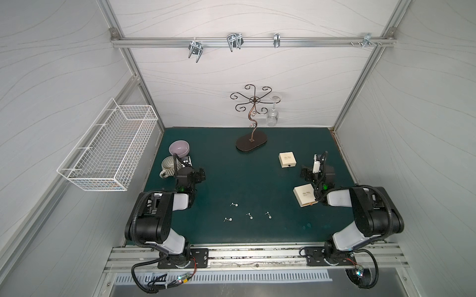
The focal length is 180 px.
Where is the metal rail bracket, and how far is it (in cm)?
(367, 39), 78.7 cm
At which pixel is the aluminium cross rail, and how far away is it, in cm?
(248, 41), 80.9 cm
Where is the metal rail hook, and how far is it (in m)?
(276, 41), 0.802 m
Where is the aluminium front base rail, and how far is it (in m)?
(286, 257), 0.767 m
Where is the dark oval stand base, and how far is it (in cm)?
(247, 142), 114.3 cm
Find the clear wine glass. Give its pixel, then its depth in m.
(273, 115), 0.983 m
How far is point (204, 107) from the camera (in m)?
1.118
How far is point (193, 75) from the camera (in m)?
0.975
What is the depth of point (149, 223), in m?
0.454
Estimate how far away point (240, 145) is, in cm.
114.0
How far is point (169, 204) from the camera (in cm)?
49.0
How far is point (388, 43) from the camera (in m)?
0.809
